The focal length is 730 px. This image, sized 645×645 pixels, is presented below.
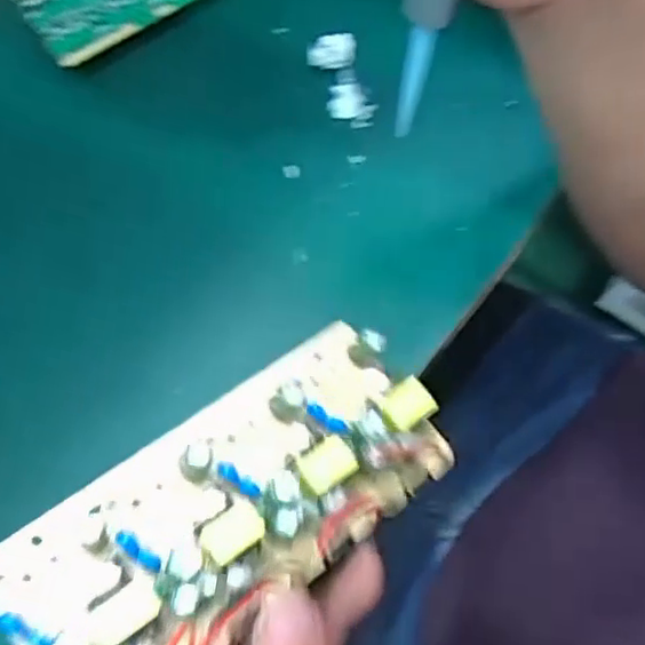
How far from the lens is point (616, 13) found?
0.977 feet

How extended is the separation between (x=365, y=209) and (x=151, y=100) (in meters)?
0.137

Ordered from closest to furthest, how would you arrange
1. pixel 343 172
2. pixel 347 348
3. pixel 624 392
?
1. pixel 347 348
2. pixel 624 392
3. pixel 343 172

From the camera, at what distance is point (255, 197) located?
0.396m

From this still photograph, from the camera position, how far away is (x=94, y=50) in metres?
0.411

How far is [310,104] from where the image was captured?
1.392ft

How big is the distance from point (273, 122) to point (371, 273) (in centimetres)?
10.5

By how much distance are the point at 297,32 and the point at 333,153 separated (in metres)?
0.085

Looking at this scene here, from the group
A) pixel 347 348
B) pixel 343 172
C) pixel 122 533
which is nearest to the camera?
pixel 122 533

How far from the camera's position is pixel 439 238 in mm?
400

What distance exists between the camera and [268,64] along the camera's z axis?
43.1 centimetres

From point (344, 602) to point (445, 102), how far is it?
0.961ft

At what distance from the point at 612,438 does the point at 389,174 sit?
0.178 m

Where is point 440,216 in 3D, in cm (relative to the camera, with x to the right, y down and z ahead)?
(6.4, -5.8, 40.3)

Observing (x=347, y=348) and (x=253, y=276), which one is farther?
(x=253, y=276)

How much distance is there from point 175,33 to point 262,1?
2.22 inches

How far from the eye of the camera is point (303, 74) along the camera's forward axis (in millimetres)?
428

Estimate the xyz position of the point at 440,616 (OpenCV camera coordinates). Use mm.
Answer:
(61, 153, 385)

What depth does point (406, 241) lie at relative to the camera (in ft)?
1.311

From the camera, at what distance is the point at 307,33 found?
0.434 metres

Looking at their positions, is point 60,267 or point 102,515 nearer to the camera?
point 102,515

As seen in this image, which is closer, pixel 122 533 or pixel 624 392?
pixel 122 533

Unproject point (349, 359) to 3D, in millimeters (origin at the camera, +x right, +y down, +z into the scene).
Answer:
(9, 13, 252)
